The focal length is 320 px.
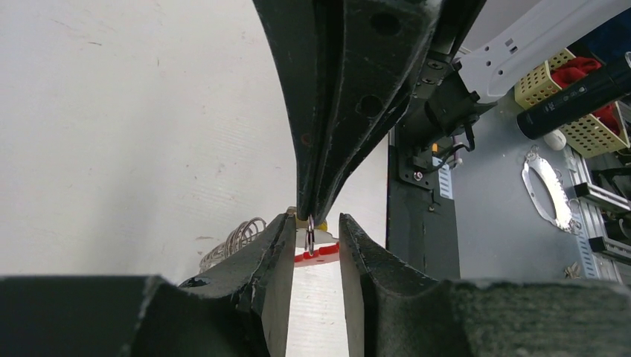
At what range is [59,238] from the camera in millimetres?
291

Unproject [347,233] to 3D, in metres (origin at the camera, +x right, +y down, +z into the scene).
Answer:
(0.010, 0.018, 0.115)

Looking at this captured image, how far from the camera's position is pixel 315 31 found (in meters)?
0.096

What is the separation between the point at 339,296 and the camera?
1.262 feet

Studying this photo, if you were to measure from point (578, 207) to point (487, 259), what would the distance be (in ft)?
1.164

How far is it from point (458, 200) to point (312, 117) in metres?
0.488

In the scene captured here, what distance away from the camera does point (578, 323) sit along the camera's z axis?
0.031m

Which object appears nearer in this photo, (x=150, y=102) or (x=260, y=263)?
(x=260, y=263)

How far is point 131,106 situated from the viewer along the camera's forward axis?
0.367 meters

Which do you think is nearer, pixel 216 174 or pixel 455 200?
pixel 216 174

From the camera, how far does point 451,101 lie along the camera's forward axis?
43.9 cm

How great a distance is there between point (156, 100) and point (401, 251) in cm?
37.2

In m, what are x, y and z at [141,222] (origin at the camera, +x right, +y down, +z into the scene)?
(-0.180, 0.041, 0.326)

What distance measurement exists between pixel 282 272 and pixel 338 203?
34.0 cm

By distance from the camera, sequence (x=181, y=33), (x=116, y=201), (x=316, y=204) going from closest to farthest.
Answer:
(x=316, y=204), (x=116, y=201), (x=181, y=33)

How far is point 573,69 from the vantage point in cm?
75.9

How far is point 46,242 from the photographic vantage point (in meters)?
0.286

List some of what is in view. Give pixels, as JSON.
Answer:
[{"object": "small steel ring", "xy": [310, 239]}]
